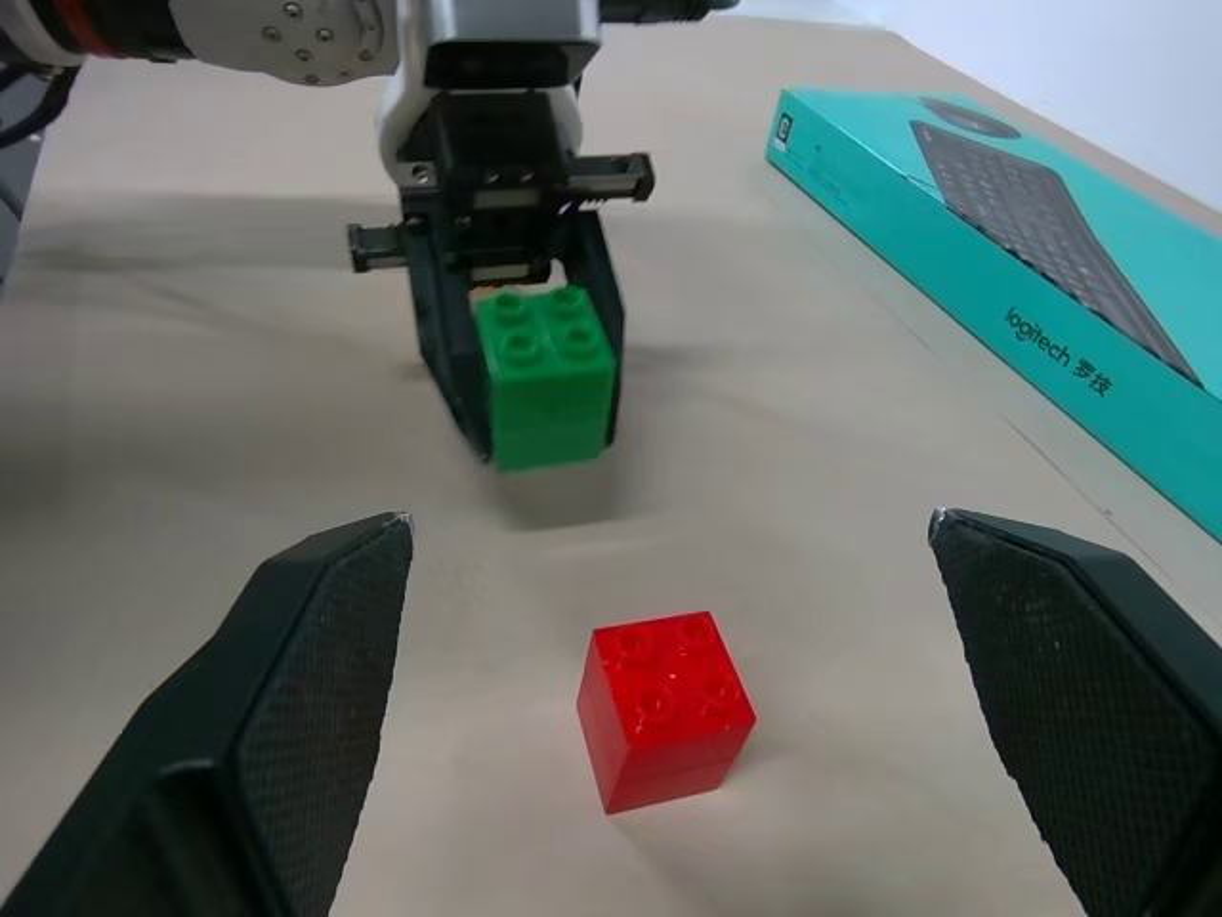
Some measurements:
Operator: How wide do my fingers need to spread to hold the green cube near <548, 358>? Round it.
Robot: Around 3 cm.
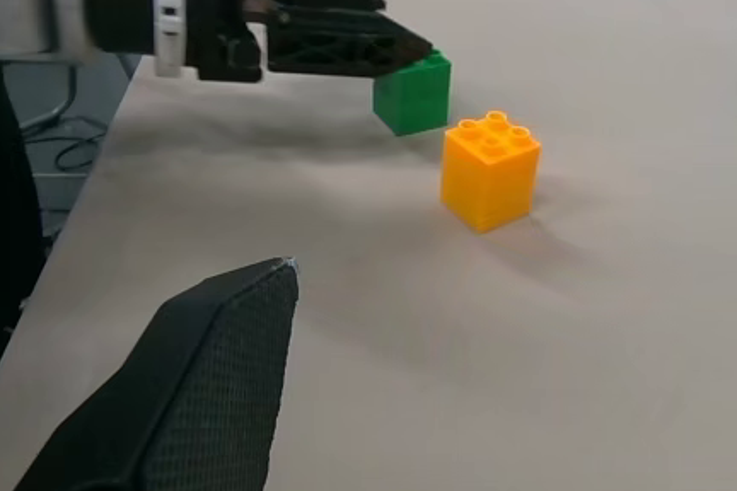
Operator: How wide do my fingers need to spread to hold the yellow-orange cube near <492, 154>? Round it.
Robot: Around 4 cm.
